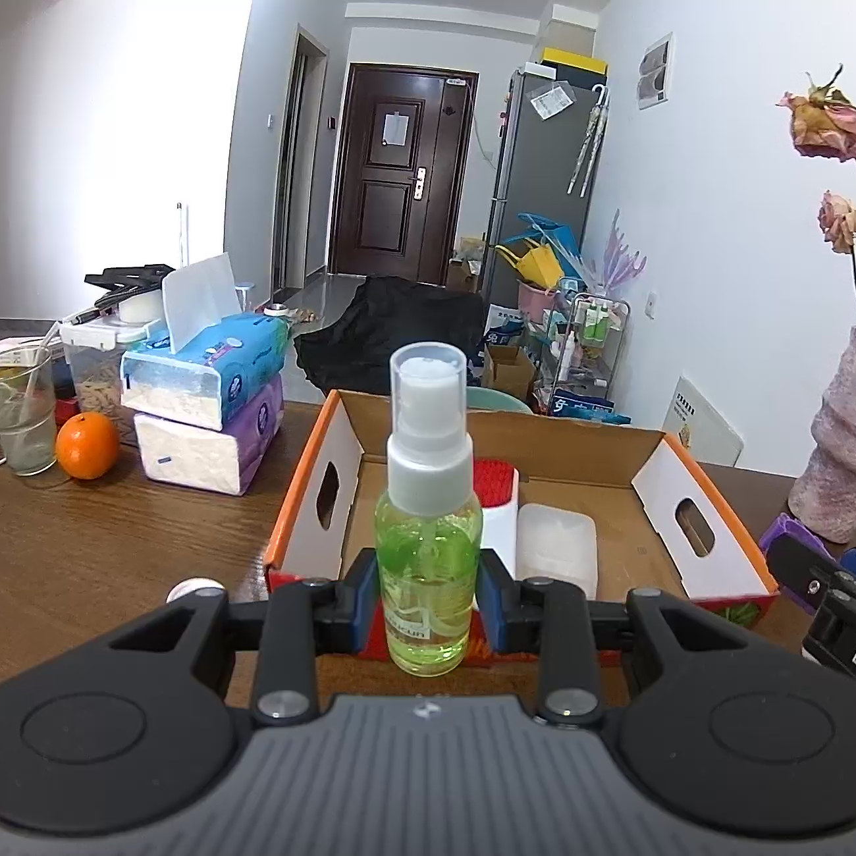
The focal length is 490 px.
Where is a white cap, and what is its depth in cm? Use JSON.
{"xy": [430, 444], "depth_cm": 11.0}
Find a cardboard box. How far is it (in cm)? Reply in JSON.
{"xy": [506, 367], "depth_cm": 217.6}
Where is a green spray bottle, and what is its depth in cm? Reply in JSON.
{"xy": [430, 515], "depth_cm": 11.8}
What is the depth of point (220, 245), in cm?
235.3
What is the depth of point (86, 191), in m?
2.142
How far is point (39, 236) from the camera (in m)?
2.267
